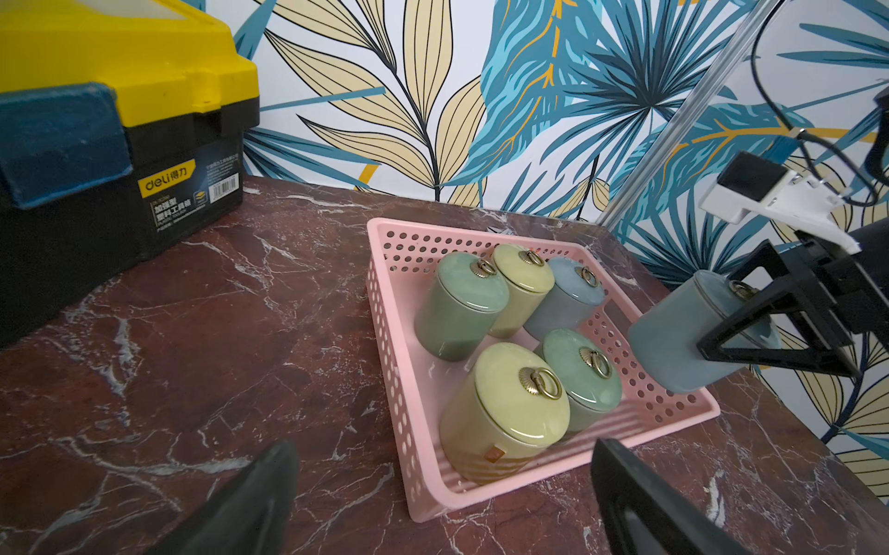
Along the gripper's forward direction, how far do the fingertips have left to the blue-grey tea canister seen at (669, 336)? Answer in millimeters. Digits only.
175
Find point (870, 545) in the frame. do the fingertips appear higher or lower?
higher
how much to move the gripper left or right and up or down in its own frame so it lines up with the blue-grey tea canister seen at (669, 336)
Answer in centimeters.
21.3 to the right; 9.2 down
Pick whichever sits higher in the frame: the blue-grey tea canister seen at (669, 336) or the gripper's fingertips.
the blue-grey tea canister seen at (669, 336)
